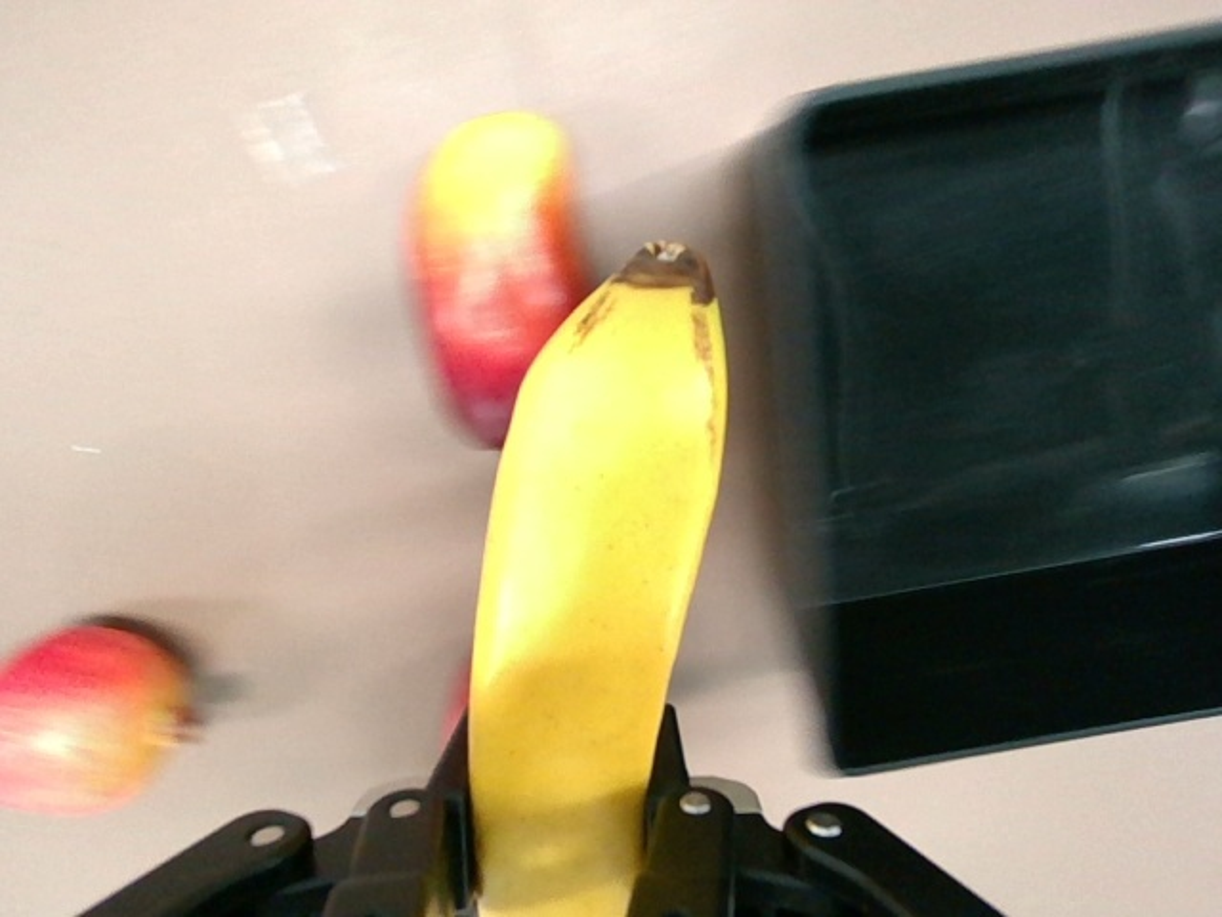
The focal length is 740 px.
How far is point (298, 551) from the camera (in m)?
0.347
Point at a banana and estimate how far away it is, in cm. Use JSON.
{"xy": [608, 476], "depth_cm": 11.9}
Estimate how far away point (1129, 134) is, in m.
0.298
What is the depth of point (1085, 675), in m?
0.311
